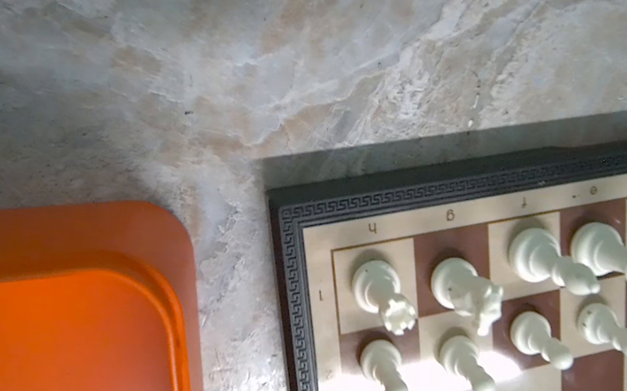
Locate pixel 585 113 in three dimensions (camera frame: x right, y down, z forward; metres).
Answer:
(0.116, -0.033, 0.202)

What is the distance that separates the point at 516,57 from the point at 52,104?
0.577 feet

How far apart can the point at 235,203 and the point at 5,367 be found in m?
0.10

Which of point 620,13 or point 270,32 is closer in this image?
point 270,32

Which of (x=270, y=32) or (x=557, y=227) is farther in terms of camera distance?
(x=557, y=227)

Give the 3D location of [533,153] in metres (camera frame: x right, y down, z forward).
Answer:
(0.090, -0.016, 0.195)

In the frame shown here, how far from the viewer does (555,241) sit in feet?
0.61

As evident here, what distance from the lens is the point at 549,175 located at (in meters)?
0.19

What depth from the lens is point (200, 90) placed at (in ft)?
0.57

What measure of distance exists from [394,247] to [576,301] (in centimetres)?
8.5

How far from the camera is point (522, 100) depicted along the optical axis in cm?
19.6

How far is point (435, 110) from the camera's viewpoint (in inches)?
7.49

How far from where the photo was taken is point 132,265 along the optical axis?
0.417 ft

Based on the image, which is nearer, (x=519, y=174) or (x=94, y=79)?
(x=94, y=79)

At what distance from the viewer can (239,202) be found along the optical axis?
7.26 inches

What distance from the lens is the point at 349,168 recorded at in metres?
0.19

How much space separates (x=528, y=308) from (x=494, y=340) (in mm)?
18

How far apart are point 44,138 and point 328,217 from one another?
103 mm

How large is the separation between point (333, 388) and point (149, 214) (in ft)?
0.30

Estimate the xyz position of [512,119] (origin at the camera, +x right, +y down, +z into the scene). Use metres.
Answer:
(0.083, -0.030, 0.197)

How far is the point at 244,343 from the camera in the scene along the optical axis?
0.646 ft
